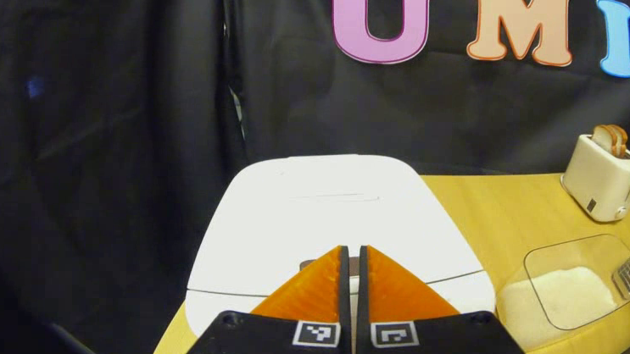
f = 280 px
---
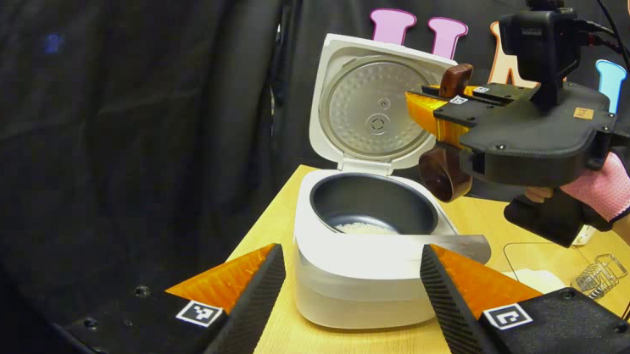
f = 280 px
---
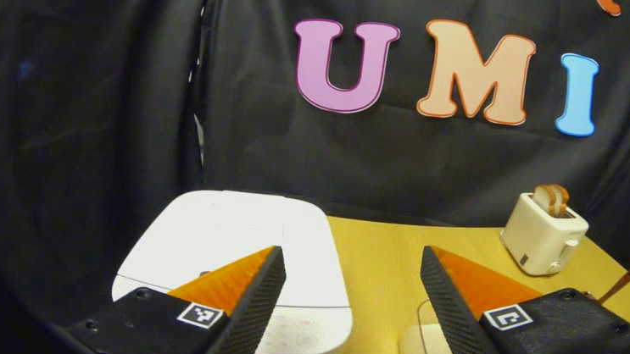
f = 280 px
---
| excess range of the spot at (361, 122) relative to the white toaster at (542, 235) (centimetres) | 32.4 |
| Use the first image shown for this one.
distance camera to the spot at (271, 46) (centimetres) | 61.9 |
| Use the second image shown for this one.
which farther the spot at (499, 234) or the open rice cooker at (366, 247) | spot at (499, 234) |
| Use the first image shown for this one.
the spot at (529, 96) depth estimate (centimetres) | 51.2 |
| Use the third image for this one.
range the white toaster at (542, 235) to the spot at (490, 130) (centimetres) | 36.4 |
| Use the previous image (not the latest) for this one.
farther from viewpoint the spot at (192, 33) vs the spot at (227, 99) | spot at (227, 99) |
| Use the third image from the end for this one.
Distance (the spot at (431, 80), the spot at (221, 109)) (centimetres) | 55.6 |
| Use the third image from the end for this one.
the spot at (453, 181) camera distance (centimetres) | 59.9 |
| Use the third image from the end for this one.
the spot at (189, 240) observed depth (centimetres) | 69.0 |
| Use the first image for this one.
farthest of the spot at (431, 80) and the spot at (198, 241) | spot at (198, 241) |
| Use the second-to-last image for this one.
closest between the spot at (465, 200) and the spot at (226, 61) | spot at (226, 61) |
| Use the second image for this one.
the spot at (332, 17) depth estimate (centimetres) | 68.1 |
